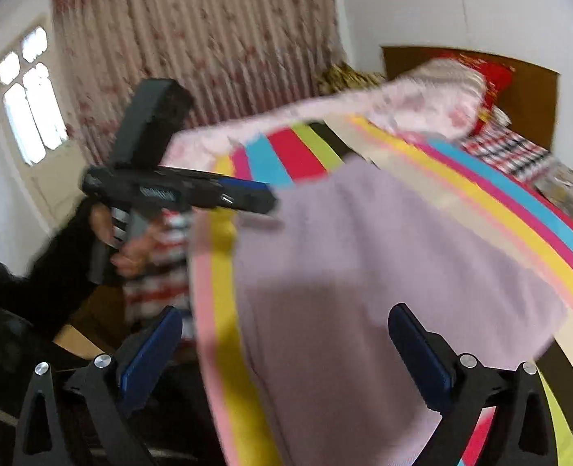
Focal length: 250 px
What's the camera's distance to the bedspread seen at (487,196)? Report lengths in cm. Leave out the unit. Answer "None" if you can't see it. -> 31.6
Find out if the point at (449,209) is farther than 70 centimetres from the camera -> no
